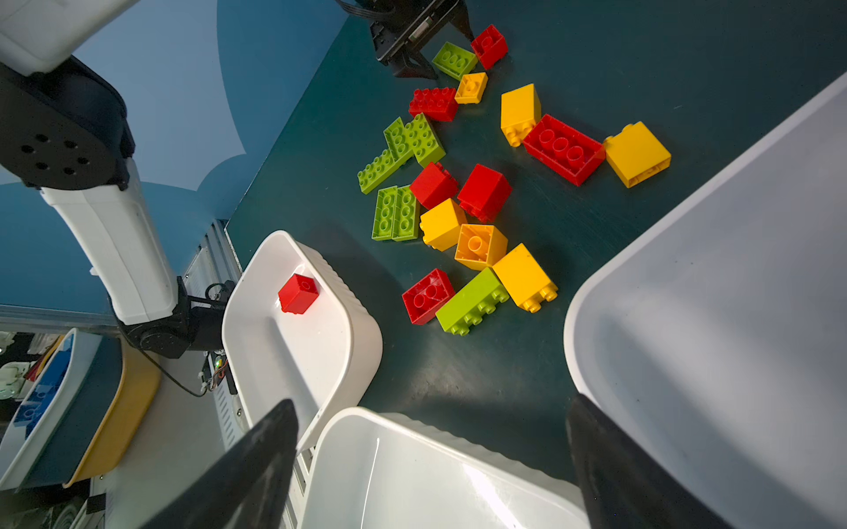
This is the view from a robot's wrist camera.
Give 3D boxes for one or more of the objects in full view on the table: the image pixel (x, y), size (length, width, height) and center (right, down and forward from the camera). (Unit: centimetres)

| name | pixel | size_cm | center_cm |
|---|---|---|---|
| yellow toy brick | [528, 285] | [4.3, 3.1, 3.1] | [8.8, 1.3, 25.0] |
| yellow toy brick | [635, 154] | [4.0, 3.4, 1.5] | [16.9, -8.2, 23.3] |
| green toy brick | [479, 297] | [6.2, 2.5, 3.1] | [4.7, 3.4, 27.1] |
| yellow toy brick | [521, 111] | [4.1, 3.5, 3.1] | [10.0, -13.6, 28.7] |

